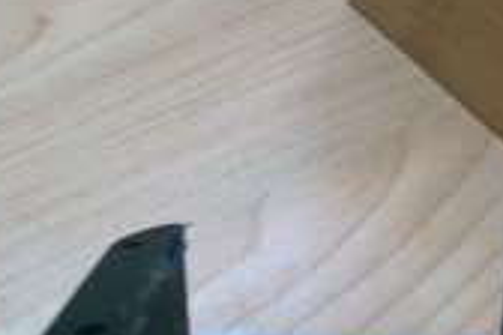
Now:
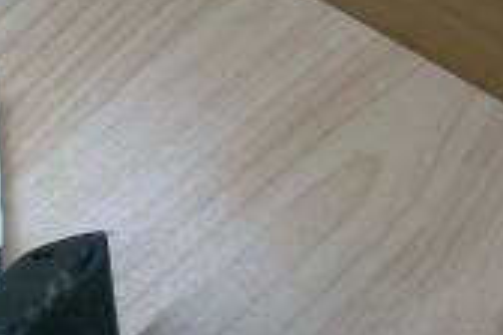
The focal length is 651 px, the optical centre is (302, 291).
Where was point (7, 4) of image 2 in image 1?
[470, 271]
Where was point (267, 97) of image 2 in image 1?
out of view
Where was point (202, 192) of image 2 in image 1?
out of view
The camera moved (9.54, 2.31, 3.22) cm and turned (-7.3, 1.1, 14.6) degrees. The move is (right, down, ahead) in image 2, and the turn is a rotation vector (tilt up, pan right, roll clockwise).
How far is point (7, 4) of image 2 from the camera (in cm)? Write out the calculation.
In image 1: (470, 271)
Lens distortion: small
Without the rotation = (470, 271) rotated by (7.3, -1.1, -14.6) degrees = (438, 147)
Parallax in x = 438 - 7 = 431 px
Pixels from centre = 438 - 302 = 136 px
Depth = (focal length * move right - pixels from centre * move ahead) / parallax = (651 * 9.54 - 136 * 3.22) / 431 = (6210.54 - 437.92) / 431 = 5772.62 / 431 = 13.4 cm
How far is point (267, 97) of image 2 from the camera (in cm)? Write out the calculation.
In image 1: out of view, so can't triangulate
Depth by eye ~ 12.4 cm
